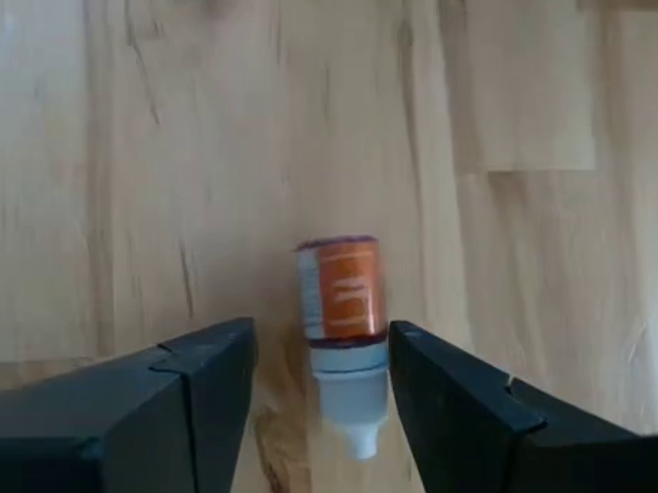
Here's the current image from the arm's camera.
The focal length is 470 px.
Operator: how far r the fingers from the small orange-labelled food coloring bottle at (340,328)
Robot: 7 mm
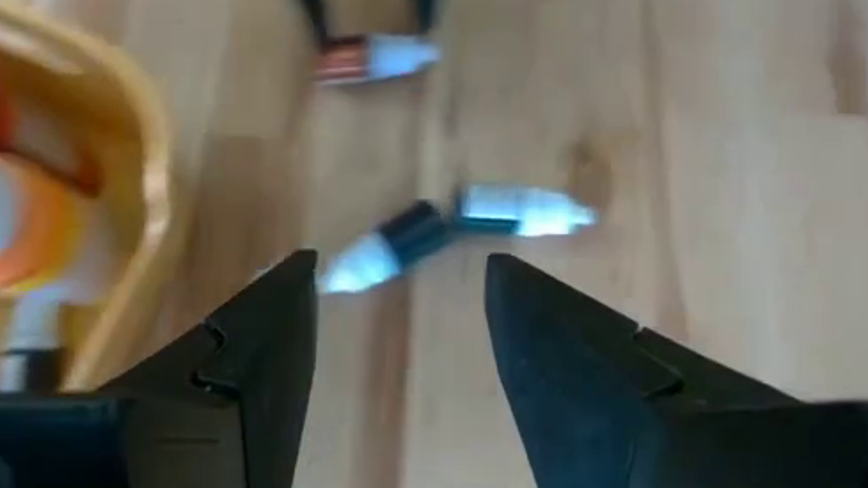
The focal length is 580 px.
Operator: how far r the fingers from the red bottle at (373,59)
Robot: 128 mm
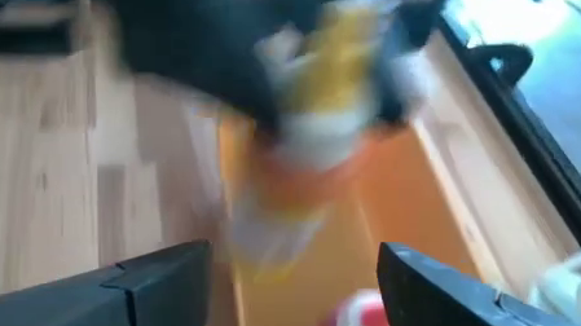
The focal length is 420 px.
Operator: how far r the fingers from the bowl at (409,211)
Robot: 224 mm
